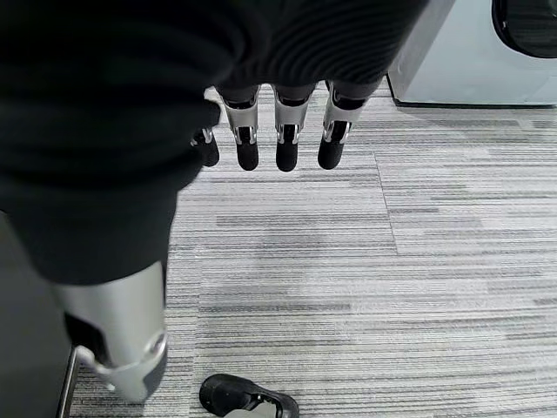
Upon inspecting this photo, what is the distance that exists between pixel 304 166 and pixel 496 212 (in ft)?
1.641

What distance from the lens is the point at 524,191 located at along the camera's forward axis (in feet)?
2.405

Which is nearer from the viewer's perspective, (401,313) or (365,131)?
(401,313)

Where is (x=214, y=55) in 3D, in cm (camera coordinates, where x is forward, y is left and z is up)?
(4.6, 0.8, 2.8)

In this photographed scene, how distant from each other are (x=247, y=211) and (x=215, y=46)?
64.3cm

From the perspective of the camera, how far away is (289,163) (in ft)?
0.642

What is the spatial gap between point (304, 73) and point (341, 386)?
60.6 cm

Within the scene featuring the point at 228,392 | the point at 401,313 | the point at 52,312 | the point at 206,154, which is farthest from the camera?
the point at 401,313

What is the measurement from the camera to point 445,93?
0.794 meters

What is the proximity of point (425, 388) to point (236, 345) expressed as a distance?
1.239ft

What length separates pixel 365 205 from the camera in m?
0.701

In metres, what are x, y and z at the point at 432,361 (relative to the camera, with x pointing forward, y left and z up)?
(0.555, -0.336, -0.283)

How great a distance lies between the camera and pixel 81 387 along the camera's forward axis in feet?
1.737

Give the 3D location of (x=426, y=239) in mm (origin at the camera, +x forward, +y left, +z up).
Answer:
(665, -387, -46)

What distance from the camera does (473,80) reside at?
2.462 feet

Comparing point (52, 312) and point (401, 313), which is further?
point (401, 313)

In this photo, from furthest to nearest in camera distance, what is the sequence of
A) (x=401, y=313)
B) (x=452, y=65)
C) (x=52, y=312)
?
(x=452, y=65)
(x=401, y=313)
(x=52, y=312)

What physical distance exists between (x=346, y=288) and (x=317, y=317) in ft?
0.305

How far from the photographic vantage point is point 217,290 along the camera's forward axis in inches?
23.90

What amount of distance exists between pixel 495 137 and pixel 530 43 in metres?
0.253

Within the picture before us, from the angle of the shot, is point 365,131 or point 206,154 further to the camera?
point 365,131

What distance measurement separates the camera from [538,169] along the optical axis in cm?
76.4

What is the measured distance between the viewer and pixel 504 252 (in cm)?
65.7
